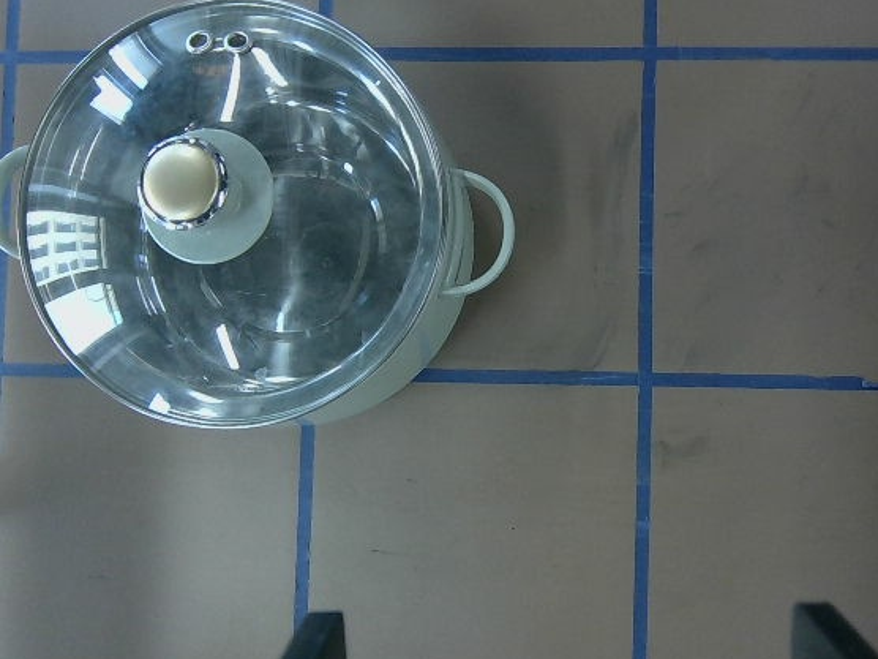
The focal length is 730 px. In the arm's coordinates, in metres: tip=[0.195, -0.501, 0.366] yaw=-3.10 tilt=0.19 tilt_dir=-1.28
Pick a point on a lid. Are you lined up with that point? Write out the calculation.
Lid: at (187, 184)
Where the gripper would land: (553, 479)
Gap right in the image ≈ -0.172 m
Gap up in the image ≈ 0.158 m
Image right, in the arm's axes = (cos(yaw), sin(yaw)) = (cos(-3.10), sin(-3.10)) = (-0.999, -0.042)
Image up, in the arm's axes = (-sin(yaw), cos(yaw)) = (0.042, -0.999)
Move = gap right × image right + gap up × image up = -0.172 × (-0.999, -0.042) + 0.158 × (0.042, -0.999) = (0.178, -0.151) m
Target = tip + move = (0.195, -0.501) + (0.178, -0.151) = (0.373, -0.652) m
Length of the move = √(0.178² + (-0.151)²) = 0.233 m
Lined up (within 0.02 m)? 0.233 ≥ 0.02, so no
